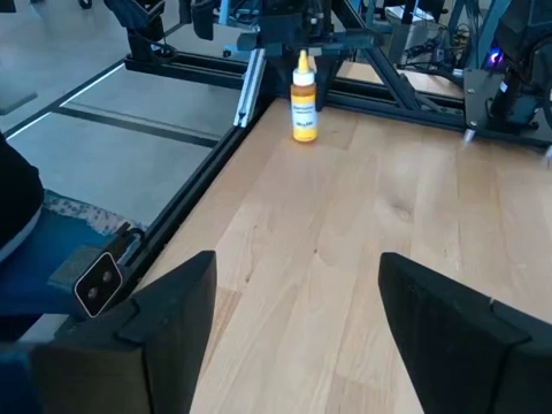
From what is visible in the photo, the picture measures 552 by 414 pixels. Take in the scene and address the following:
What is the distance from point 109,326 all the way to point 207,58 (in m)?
0.698

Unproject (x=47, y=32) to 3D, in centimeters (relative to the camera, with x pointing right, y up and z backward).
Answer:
(-197.9, 151.0, -315.6)

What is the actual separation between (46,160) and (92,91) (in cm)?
76.6

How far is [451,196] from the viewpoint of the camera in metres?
0.450

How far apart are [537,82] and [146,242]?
0.509m

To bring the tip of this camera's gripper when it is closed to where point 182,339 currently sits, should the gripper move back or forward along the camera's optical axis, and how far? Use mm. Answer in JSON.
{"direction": "back", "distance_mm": 34}

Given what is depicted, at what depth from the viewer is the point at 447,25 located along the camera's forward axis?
265.6 cm

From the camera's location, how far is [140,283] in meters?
0.350

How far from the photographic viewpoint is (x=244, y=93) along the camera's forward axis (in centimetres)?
55.5

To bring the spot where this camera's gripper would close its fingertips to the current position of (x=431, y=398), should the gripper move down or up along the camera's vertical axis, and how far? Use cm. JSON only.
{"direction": "down", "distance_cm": 2.4}

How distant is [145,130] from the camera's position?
204.4cm

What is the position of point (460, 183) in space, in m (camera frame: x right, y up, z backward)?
(0.228, 0.029, -0.467)

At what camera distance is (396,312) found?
96mm

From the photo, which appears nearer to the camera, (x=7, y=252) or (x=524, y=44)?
(x=524, y=44)

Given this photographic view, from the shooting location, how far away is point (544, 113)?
0.516 meters

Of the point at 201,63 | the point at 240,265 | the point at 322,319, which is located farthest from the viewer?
the point at 201,63

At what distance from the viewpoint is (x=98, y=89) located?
2416 mm

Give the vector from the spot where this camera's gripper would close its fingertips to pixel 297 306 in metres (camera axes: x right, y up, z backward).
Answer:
(0.011, -0.071, -0.225)

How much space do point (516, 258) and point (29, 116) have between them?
8.193ft

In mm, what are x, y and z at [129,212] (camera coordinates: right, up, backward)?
(-622, -22, -1568)

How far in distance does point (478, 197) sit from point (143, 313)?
46.6 centimetres

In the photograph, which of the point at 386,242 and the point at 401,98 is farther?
the point at 401,98

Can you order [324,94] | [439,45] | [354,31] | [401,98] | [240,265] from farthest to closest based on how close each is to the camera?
[439,45], [401,98], [324,94], [354,31], [240,265]

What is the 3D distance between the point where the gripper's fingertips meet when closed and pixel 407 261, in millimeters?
29

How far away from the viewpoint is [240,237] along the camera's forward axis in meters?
0.393

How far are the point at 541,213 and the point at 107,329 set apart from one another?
49.8 centimetres

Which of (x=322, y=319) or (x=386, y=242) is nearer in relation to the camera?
(x=322, y=319)
